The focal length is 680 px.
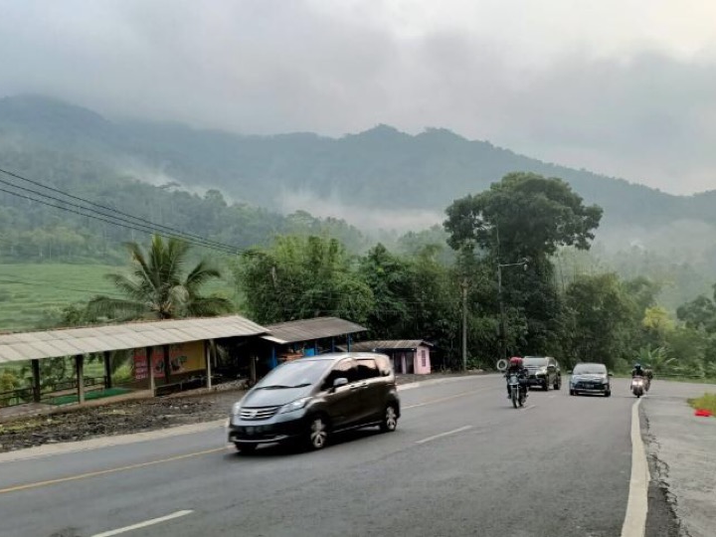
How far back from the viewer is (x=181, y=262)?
3660 centimetres

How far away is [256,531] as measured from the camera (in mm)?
6830

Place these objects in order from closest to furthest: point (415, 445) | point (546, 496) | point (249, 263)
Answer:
point (546, 496)
point (415, 445)
point (249, 263)

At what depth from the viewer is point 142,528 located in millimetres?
7143

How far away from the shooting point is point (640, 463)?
10.7 meters

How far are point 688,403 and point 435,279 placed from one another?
32033mm

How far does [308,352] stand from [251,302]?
40.1 ft

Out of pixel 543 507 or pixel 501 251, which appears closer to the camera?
pixel 543 507

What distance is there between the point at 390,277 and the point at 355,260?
419 centimetres

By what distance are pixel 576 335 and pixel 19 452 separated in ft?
208

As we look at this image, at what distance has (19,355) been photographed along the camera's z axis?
71.5ft

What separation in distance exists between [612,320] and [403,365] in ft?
105

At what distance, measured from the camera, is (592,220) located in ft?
227

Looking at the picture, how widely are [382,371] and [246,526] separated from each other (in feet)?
28.3

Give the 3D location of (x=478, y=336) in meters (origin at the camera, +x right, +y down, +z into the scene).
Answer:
(10.90, 6.15, 61.25)

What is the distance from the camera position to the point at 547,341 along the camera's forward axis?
66.1m

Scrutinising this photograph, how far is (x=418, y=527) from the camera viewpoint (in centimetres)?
689

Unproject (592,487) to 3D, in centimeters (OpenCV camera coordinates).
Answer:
(305, 285, 885)

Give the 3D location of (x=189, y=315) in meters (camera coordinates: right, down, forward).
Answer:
(-9.32, 2.62, 37.48)

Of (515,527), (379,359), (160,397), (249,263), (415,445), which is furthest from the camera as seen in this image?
(249,263)

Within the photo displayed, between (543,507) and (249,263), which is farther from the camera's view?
(249,263)

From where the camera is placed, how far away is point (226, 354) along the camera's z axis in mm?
37177

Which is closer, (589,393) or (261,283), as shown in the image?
(589,393)
